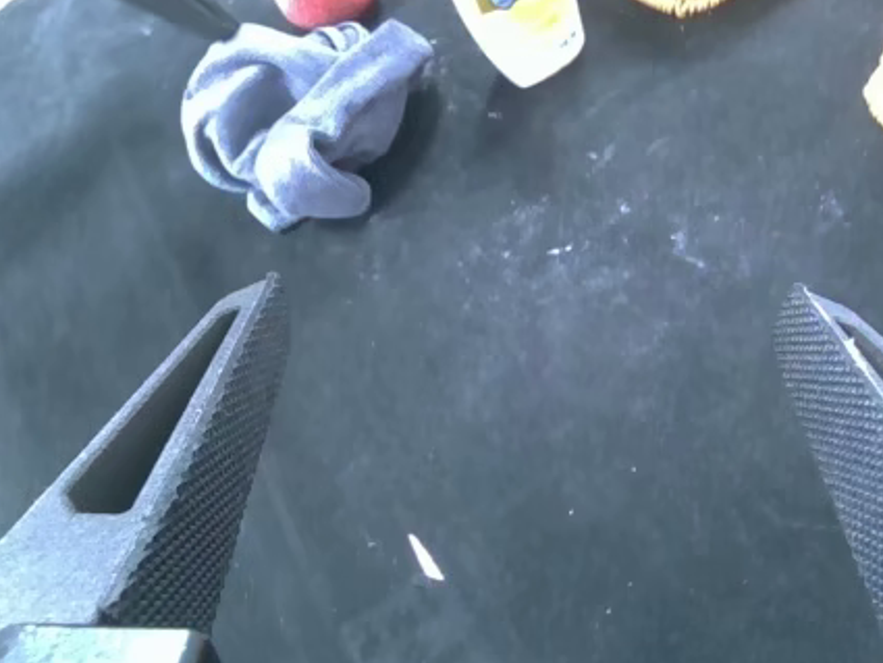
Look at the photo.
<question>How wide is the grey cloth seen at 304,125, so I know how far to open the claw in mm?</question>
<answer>110 mm</answer>
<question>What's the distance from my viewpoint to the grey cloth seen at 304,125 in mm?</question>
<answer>333 mm</answer>
